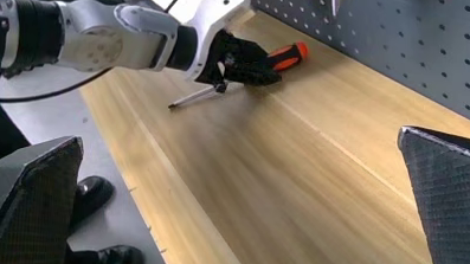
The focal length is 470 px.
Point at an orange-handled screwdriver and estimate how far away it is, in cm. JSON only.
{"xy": [291, 55], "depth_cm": 55.2}
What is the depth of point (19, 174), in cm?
7.6
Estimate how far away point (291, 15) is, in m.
0.615
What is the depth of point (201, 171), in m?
0.487
